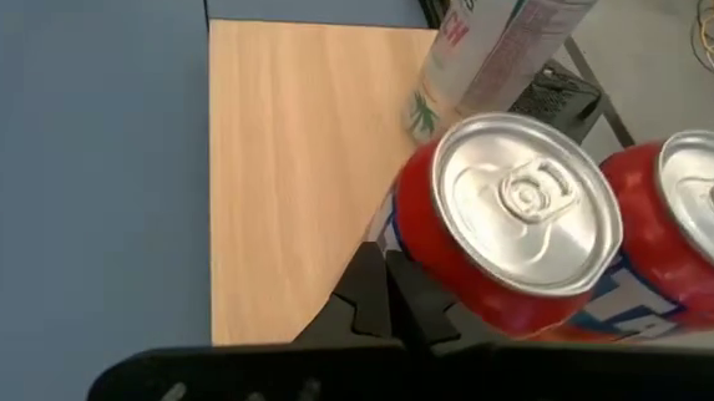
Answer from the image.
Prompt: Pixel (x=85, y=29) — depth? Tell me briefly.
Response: I'd say 30.7 centimetres.

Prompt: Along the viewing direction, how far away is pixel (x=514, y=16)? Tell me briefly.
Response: Approximately 16.9 centimetres.

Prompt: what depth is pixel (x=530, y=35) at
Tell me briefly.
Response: Pixel (x=530, y=35) sits about 17.3 centimetres away.

